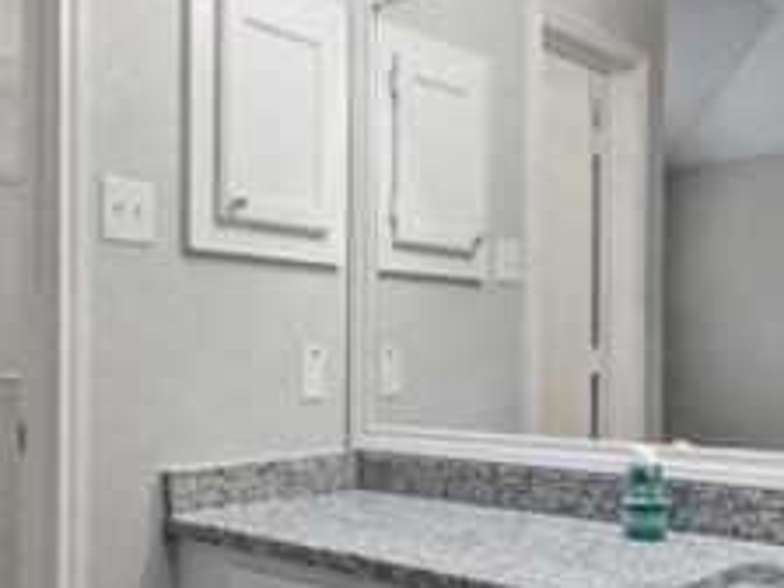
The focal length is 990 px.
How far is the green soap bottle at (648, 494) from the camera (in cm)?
162.7
